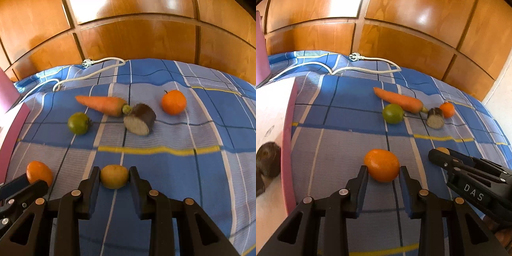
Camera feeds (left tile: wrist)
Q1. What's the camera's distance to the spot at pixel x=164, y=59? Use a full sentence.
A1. The spot at pixel x=164, y=59 sits 34.4 centimeters from the camera.

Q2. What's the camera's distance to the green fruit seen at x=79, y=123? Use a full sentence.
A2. The green fruit seen at x=79, y=123 sits 15.8 centimeters from the camera.

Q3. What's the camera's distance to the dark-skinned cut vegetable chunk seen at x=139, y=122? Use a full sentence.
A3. The dark-skinned cut vegetable chunk seen at x=139, y=122 sits 14.3 centimeters from the camera.

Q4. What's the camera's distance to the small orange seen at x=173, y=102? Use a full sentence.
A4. The small orange seen at x=173, y=102 sits 16.1 centimeters from the camera.

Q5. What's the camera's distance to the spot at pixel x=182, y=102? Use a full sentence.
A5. The spot at pixel x=182, y=102 sits 15.9 centimeters from the camera.

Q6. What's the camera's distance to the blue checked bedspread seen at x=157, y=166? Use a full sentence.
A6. The blue checked bedspread seen at x=157, y=166 sits 12.8 centimeters from the camera.

